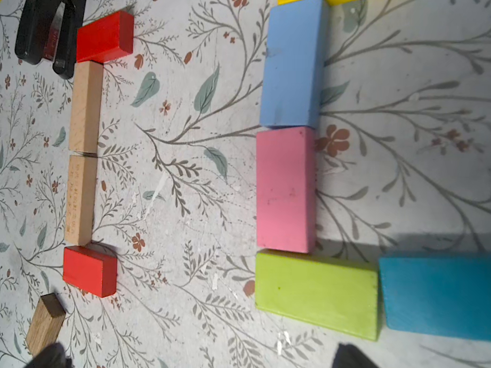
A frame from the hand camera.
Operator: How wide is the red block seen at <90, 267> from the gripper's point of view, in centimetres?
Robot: 3.5 cm
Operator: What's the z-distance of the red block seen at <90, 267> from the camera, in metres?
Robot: 0.269 m
